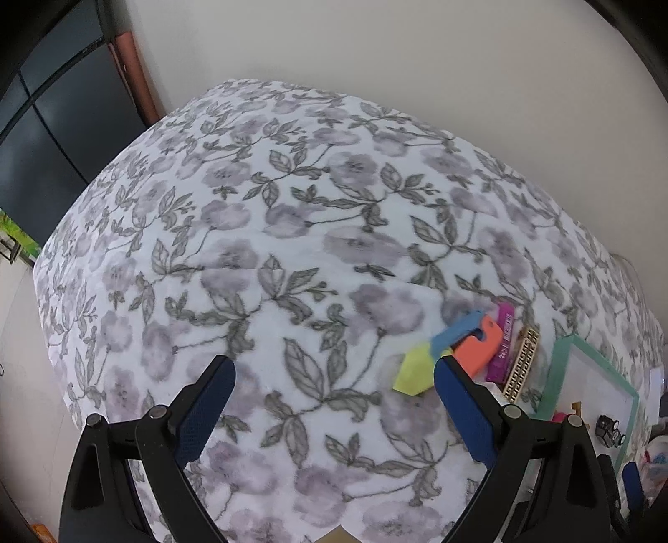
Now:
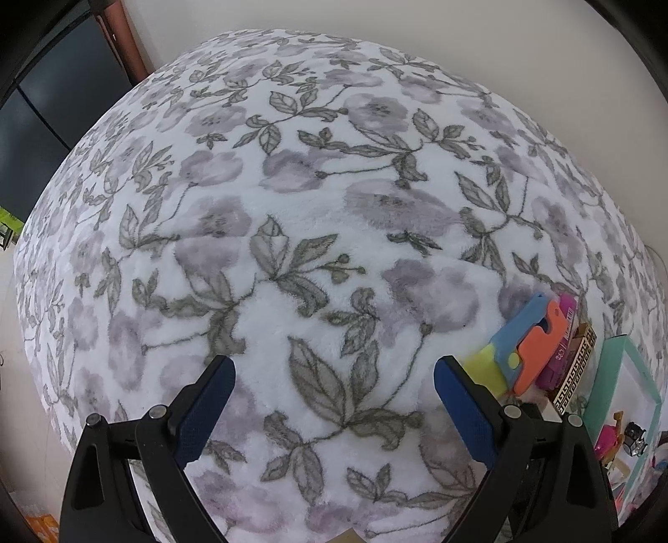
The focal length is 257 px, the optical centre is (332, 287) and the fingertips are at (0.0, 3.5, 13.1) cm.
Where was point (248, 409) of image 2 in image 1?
[254, 390]
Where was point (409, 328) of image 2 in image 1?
[368, 332]
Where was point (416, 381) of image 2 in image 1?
[375, 369]
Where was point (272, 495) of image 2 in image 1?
[268, 459]
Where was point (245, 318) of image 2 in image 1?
[253, 325]
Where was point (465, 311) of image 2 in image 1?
[412, 319]
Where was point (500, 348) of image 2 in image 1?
[437, 345]
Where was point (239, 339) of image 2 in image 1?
[249, 340]
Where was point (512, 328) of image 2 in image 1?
[448, 332]
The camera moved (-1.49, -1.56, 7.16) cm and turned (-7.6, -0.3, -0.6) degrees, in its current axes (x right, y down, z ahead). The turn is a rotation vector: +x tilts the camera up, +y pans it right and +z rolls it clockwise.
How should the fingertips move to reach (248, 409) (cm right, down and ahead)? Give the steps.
In image 1: (254, 390)
Lens distortion: significant, but it mostly cancels in the depth
Without the rotation = (254, 390) rotated by (7.6, 0.3, 0.6) degrees = (258, 351)
Shift in y = 351 - 409 = -58 px
Pixels from centre = 351 - 287 = 64 px
Depth = (focal length · move down - pixels from centre · move ahead) / shift = (257 · (-1.56) - 64 · 7.16) / (-58) = (-400.92 - 458.24) / (-58) = -859.16 / (-58) = 14.8 cm
Right of the camera ≈ -5.5 cm
Down from the camera ≈ 8.0 cm
Offset = (right, down, depth) - fingertips = (-5.5, 8.0, 14.8) - (0.0, 3.5, 13.1) = (-5.5, 4.5, 1.7) cm
Between the fingers? no
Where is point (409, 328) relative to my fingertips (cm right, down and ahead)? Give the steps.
In image 1: (368, 332)
Lens distortion: small
Without the rotation = (368, 332) rotated by (7.6, 0.3, 0.6) degrees = (369, 298)
Shift in x = 369 - 409 = -40 px
Pixels from centre = 369 - 332 = 37 px
Depth = (focal length · move right - pixels from centre · move ahead) / shift = (257 · (-1.49) - 37 · 7.16) / (-40) = (-382.93 - 264.92) / (-40) = -647.85 / (-40) = 16.2 cm
Right of the camera ≈ 5.0 cm
Down from the camera ≈ 2.7 cm
Offset = (right, down, depth) - fingertips = (5.0, 2.7, 16.2) - (0.0, 3.5, 13.1) = (5.0, -0.8, 3.1) cm
Between the fingers? no
